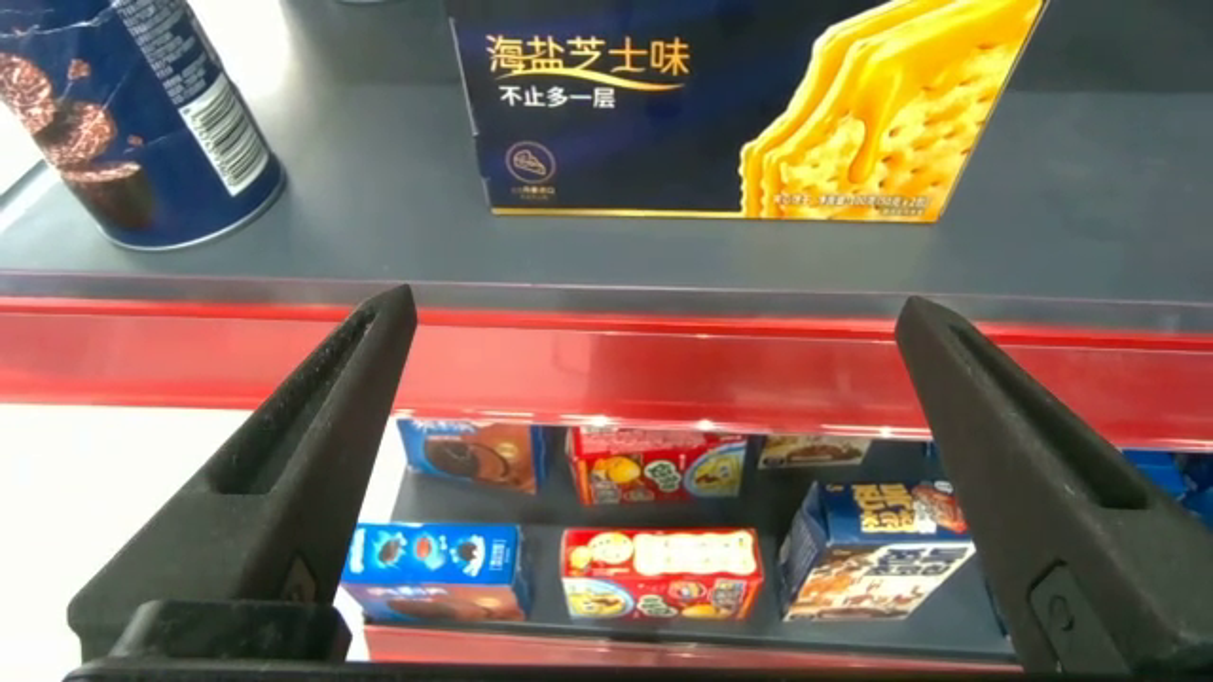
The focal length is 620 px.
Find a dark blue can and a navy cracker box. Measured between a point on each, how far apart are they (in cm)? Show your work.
Dark blue can: pixel (163, 114), depth: about 17.8 cm
Navy cracker box: pixel (738, 105), depth: about 17.7 cm
Gap across the image: about 16.6 cm
Depth gap = 17.8 - 17.7 = 0.1 cm
Straight-line distance = sqrt(gap across the image^2 + depth gap^2) = sqrt(16.6^2 + 0.1^2) = 16.6 cm
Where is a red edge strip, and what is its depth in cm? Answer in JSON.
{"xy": [626, 351], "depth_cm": 18.8}
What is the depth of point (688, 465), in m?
0.511
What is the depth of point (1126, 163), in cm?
22.8
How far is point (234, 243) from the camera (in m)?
0.205
